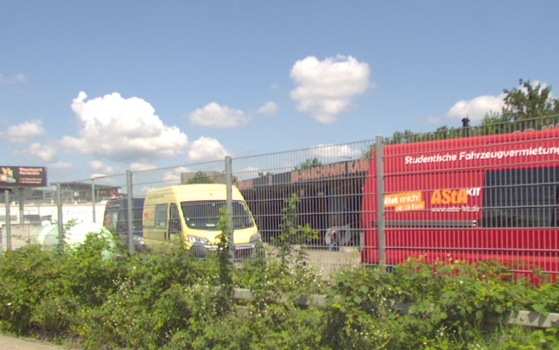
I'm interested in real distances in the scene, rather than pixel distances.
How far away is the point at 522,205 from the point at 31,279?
264 inches

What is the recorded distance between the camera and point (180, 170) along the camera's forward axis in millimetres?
9338

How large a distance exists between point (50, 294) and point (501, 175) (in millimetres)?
6075

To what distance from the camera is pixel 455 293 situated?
4.63m

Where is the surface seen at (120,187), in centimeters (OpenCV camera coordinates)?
(-277, 21, 1038)

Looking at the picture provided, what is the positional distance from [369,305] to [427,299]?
601mm

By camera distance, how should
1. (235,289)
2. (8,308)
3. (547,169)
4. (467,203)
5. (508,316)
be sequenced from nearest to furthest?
(508,316), (547,169), (467,203), (235,289), (8,308)

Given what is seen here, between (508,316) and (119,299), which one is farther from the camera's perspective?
(119,299)

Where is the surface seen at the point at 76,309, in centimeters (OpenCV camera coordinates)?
(-270, 174, 779)

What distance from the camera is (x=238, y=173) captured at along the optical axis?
8428 mm

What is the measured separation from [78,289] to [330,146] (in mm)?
3753

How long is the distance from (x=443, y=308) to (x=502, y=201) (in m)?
1.79

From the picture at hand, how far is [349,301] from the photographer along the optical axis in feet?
18.0

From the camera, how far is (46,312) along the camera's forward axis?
317 inches

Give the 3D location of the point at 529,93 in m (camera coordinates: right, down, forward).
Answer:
(24.90, -7.77, 61.69)

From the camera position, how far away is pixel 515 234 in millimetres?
6974

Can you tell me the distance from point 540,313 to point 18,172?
3687cm

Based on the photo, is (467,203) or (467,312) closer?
(467,312)

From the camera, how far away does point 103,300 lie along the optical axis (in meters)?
7.66

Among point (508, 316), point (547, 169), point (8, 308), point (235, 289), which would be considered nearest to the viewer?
point (508, 316)

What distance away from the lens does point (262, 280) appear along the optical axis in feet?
21.7

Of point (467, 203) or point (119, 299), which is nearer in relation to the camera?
point (467, 203)

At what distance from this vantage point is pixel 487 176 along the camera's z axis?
592 centimetres
